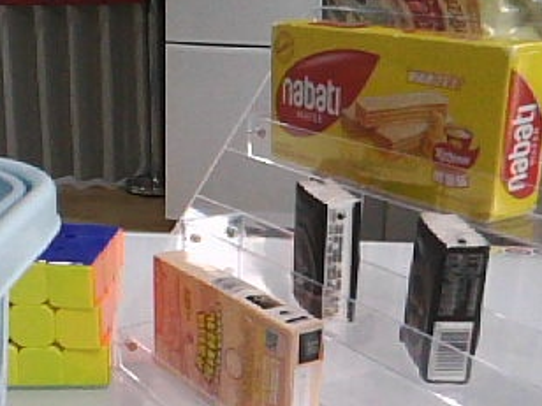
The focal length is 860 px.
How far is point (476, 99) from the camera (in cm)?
44.7
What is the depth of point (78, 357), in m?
0.575
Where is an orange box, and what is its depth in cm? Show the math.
Pixel: (432, 120)
Endpoints: (401, 198), (416, 33)
Size in the image = sqrt((416 - 401)^2 + (198 - 33)^2) = 166 px
Physical size: about 9.1 cm
Depth = focal length * physical size / size in the image = 860 * 9.1 / 166 = 47.1 cm
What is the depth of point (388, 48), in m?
0.491
